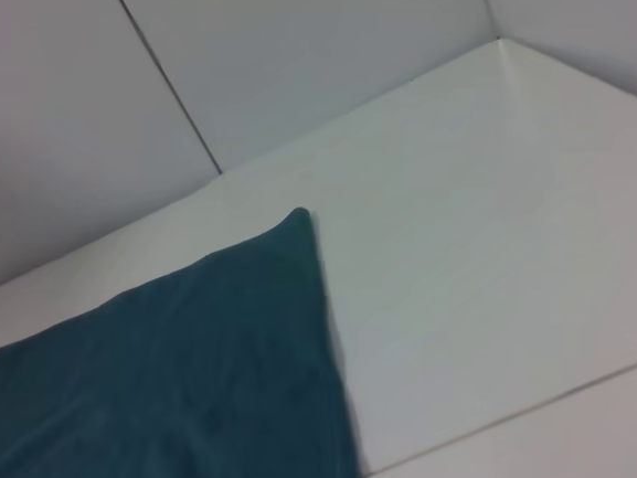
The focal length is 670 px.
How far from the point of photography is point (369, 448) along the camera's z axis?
367mm

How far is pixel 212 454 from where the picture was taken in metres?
0.417

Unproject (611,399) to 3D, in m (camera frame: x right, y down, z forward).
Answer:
(0.142, 0.078, 0.329)

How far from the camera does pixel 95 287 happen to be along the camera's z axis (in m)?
0.757

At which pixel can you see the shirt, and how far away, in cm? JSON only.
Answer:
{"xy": [179, 365], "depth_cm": 52.3}

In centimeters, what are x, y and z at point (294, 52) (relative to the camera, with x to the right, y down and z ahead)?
(-3.0, -22.8, 82.1)

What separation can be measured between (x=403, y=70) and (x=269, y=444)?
1.907 feet

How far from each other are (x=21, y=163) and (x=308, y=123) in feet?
1.196

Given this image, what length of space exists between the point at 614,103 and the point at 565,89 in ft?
0.238

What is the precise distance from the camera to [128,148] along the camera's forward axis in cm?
85.2

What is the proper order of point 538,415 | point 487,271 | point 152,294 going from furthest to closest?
point 152,294, point 487,271, point 538,415

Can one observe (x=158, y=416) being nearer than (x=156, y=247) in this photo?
Yes

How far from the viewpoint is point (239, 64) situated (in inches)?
32.24

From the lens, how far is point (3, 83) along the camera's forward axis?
0.796 m

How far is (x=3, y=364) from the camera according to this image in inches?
26.69

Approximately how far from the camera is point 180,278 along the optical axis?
66.3cm

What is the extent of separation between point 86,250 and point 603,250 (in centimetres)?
67.3

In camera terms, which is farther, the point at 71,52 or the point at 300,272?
the point at 71,52
